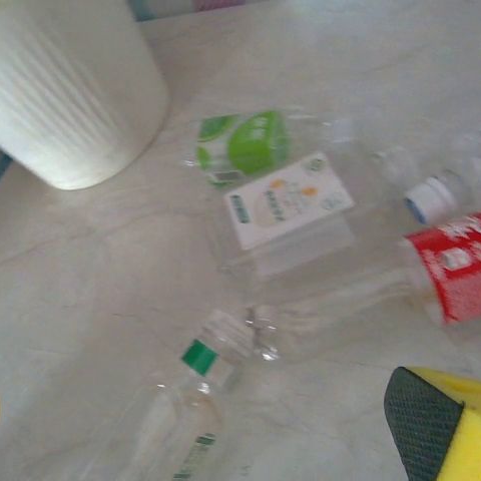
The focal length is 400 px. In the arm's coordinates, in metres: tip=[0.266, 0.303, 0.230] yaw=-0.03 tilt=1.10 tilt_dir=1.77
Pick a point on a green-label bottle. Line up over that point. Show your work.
Green-label bottle: at (255, 140)
Going straight down, the gripper lands at: (325, 463)
Error right in the image: about -0.003 m
Error up in the image: about 0.246 m
Image right, in the arm's axes = (cos(yaw), sin(yaw)) = (cos(-0.03), sin(-0.03)) = (1.000, -0.030)
Image up, in the arm's axes = (-sin(yaw), cos(yaw)) = (0.030, 1.000)
Move = error right * image right + error up * image up = -0.003 * (1.000, -0.030) + 0.246 * (0.030, 1.000) = (0.004, 0.246) m
New position = tip + move = (0.266, 0.303) + (0.004, 0.246) = (0.270, 0.549) m
Distance to move = sqrt(0.004^2 + 0.246^2) = 0.246 m
Lined up already (within 0.02 m)? 0.246 >= 0.02, so no
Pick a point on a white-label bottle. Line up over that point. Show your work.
White-label bottle: at (285, 205)
Going straight down, the gripper lands at: (325, 463)
Error right in the image: about 0.011 m (as if seen from straight overhead; perspective puts the point's pixel left of the landing spot)
Error up in the image: about 0.172 m
Image right, in the arm's axes = (cos(yaw), sin(yaw)) = (cos(-0.03), sin(-0.03)) = (1.000, -0.030)
Image up, in the arm's axes = (-sin(yaw), cos(yaw)) = (0.030, 1.000)
Move = error right * image right + error up * image up = 0.011 * (1.000, -0.030) + 0.172 * (0.030, 1.000) = (0.016, 0.172) m
New position = tip + move = (0.266, 0.303) + (0.016, 0.172) = (0.282, 0.475) m
Distance to move = sqrt(0.016^2 + 0.172^2) = 0.173 m
Lined up already (within 0.02 m)? 0.173 >= 0.02, so no
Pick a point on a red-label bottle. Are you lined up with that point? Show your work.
Red-label bottle: at (460, 265)
Going straight down, the gripper lands at: (325, 463)
Error right in the image: about 0.102 m
Error up in the image: about 0.091 m
Image right, in the arm's axes = (cos(yaw), sin(yaw)) = (cos(-0.03), sin(-0.03)) = (1.000, -0.030)
Image up, in the arm's axes = (-sin(yaw), cos(yaw)) = (0.030, 1.000)
Move = error right * image right + error up * image up = 0.102 * (1.000, -0.030) + 0.091 * (0.030, 1.000) = (0.105, 0.088) m
New position = tip + move = (0.266, 0.303) + (0.105, 0.088) = (0.371, 0.391) m
Distance to move = sqrt(0.105^2 + 0.088^2) = 0.137 m
Lined up (within 0.02 m)? 0.137 >= 0.02, so no
